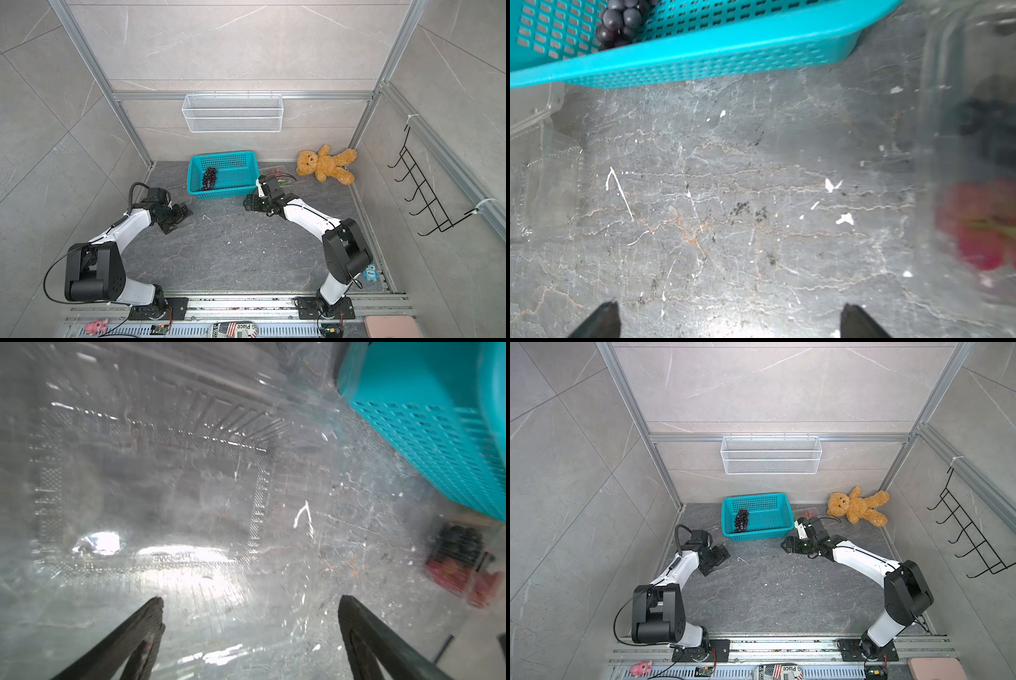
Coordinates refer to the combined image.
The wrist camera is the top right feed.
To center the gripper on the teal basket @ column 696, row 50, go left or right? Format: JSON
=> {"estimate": "left"}
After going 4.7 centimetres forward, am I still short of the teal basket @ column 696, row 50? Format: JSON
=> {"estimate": true}
